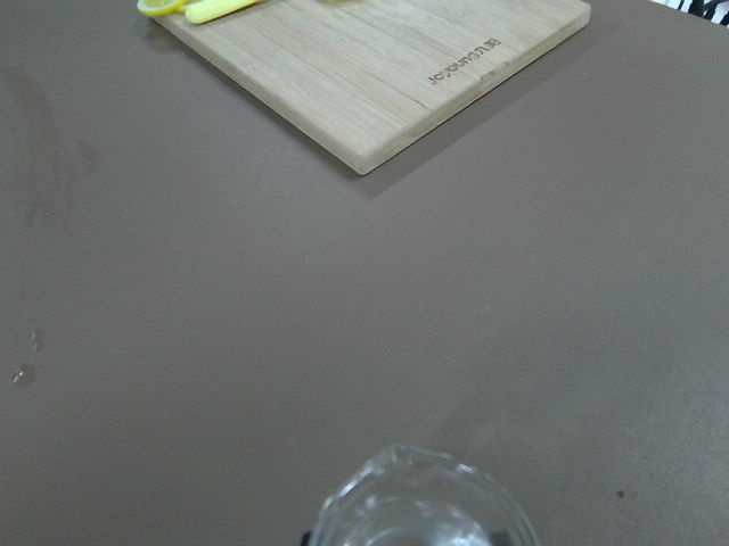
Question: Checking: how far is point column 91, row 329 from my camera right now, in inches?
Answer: 11.8 inches

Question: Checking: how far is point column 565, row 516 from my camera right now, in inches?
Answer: 8.5 inches

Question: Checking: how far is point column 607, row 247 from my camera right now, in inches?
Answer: 11.6 inches

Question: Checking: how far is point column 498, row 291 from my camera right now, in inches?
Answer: 11.2 inches

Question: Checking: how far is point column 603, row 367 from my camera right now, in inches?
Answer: 10.0 inches

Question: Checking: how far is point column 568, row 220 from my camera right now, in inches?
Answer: 12.2 inches

